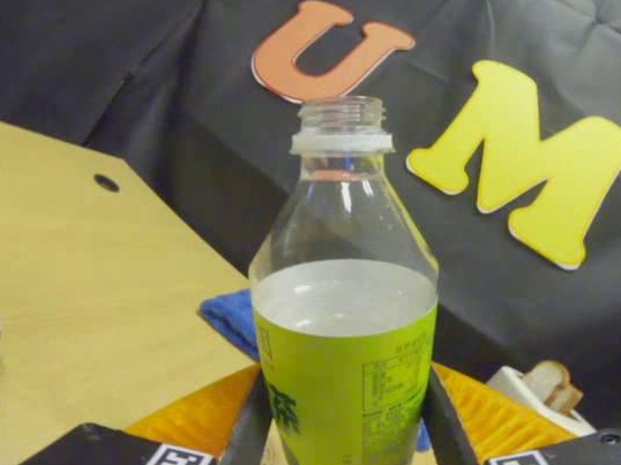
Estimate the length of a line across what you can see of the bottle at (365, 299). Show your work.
Real size ≈ 5.4 cm
Endpoints: (254, 311), (436, 292)
Apparent size = √((436 - 254)² + (311 - 292)²) = 183 px
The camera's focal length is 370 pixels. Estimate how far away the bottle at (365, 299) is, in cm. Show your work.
Distance = focal length × real size / apparent size = 370 × 5.4 / 183 = 10.9 cm
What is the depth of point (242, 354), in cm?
40.0
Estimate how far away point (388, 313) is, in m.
0.098
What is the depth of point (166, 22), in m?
0.878
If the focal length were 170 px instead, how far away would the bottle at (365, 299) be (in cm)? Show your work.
Distance = focal length × real size / apparent size = 170 × 5.4 / 183 = 5.0 cm
